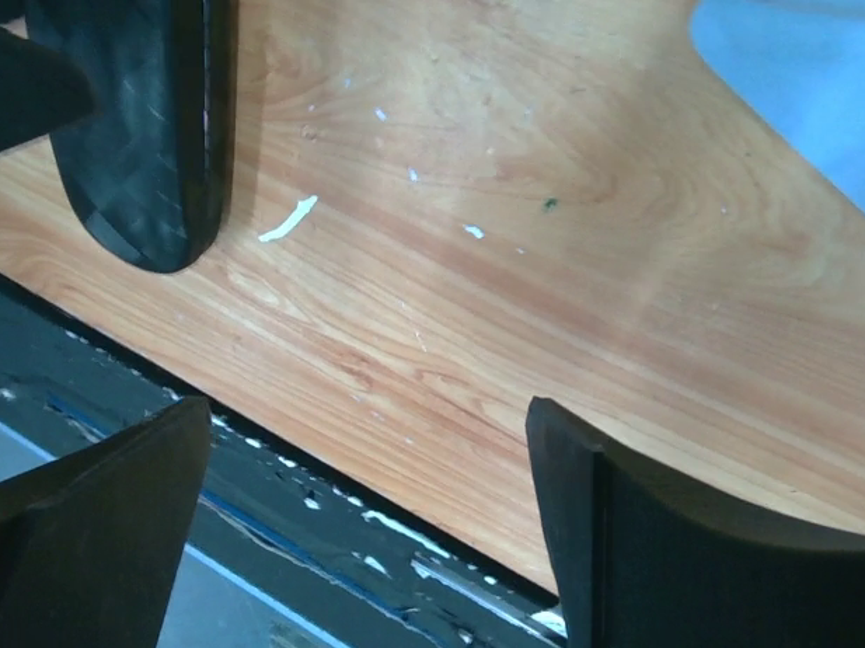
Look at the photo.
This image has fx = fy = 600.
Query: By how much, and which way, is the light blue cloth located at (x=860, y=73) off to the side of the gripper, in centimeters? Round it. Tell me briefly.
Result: That's 11 cm to the right.
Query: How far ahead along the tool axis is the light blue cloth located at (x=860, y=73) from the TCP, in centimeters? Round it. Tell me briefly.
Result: Roughly 5 cm.
